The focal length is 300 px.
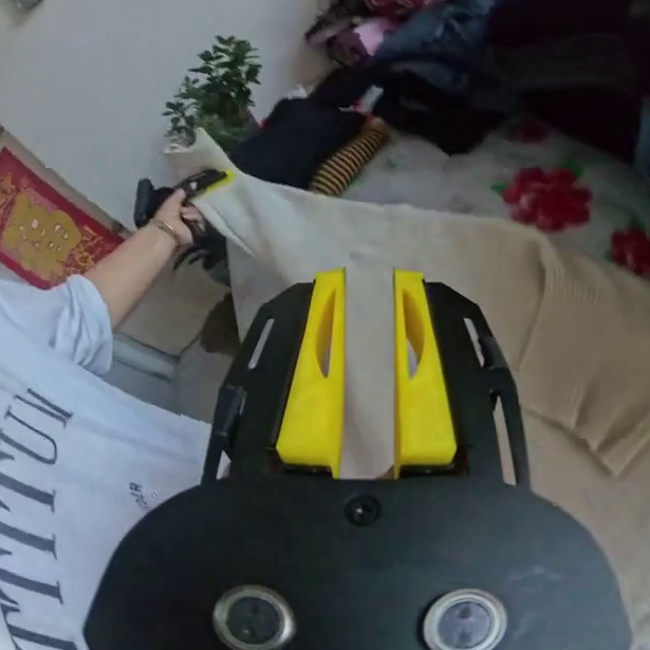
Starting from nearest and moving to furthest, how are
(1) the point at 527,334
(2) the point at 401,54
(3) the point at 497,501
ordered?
(3) the point at 497,501, (1) the point at 527,334, (2) the point at 401,54

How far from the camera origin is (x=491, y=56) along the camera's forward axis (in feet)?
1.28

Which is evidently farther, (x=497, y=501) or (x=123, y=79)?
(x=123, y=79)

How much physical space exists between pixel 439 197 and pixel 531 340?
39.9 centimetres

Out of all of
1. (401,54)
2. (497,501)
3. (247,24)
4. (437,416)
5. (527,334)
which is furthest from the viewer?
(247,24)

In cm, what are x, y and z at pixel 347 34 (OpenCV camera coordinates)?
(7.1, -132.4, 94.5)

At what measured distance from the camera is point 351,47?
100.3cm

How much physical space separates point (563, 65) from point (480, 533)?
644 millimetres

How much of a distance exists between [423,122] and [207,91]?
0.91m

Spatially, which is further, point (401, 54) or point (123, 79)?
point (123, 79)

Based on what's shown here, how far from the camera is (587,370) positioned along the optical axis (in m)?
0.28

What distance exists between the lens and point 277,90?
1337mm

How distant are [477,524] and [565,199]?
610 millimetres

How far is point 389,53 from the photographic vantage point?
56.9cm

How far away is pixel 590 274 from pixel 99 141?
213.5 cm

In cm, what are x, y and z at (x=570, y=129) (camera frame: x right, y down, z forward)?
(54.3, -41.5, 41.7)

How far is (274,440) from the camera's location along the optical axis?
0.07 meters

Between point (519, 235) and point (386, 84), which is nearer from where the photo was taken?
point (519, 235)

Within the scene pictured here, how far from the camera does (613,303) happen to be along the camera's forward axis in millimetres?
278

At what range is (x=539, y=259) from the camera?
13.82 inches

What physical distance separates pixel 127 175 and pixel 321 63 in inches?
52.53

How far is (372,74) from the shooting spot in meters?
0.67

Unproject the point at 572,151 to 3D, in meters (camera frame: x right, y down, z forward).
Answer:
(0.520, -0.347, 0.414)
